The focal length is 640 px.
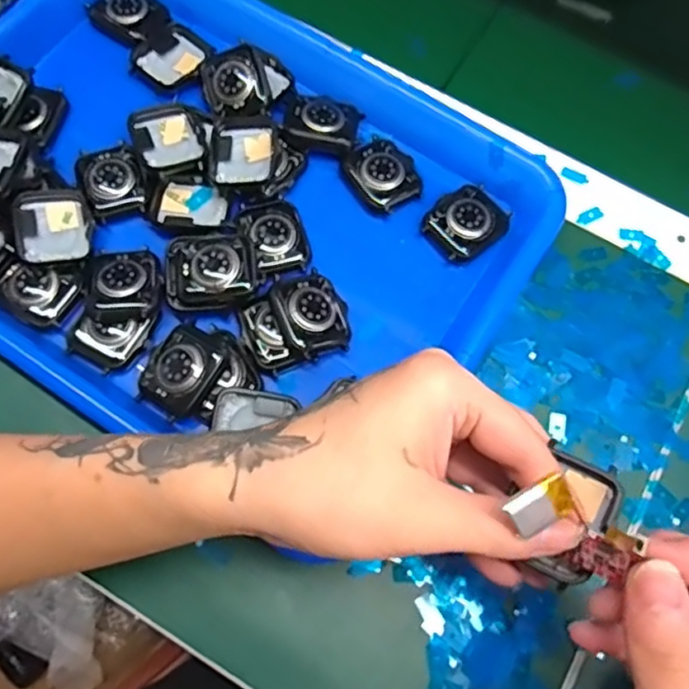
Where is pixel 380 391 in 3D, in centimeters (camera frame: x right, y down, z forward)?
(1.3, 1.7, 22.6)

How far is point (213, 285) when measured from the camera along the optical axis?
326 mm

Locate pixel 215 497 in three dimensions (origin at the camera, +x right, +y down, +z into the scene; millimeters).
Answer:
(-45, 54, 223)

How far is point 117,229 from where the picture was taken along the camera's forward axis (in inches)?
13.83

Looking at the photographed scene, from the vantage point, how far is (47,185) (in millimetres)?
344

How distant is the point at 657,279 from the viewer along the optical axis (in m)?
0.371

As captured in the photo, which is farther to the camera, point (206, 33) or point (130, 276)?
point (206, 33)

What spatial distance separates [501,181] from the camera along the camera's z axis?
1.208ft

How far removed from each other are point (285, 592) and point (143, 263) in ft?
0.596

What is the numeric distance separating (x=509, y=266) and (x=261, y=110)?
16.8 cm

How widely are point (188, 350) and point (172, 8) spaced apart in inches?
9.05

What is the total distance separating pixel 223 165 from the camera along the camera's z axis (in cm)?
35.6

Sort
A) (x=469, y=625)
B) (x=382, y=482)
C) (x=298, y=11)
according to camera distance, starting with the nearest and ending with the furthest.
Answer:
(x=382, y=482)
(x=469, y=625)
(x=298, y=11)

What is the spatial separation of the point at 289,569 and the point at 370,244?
17.8 centimetres

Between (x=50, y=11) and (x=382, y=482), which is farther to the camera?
(x=50, y=11)

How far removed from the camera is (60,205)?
343mm

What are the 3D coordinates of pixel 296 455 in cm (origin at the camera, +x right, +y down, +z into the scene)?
(-1.7, 3.9, 22.1)

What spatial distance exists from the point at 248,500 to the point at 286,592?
0.342ft

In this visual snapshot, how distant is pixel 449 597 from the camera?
0.306 m

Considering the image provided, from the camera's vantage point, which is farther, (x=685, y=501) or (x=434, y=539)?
(x=685, y=501)

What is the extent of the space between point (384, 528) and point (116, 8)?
351mm

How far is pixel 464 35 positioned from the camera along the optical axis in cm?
46.6

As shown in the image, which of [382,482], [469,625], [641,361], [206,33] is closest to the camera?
[382,482]
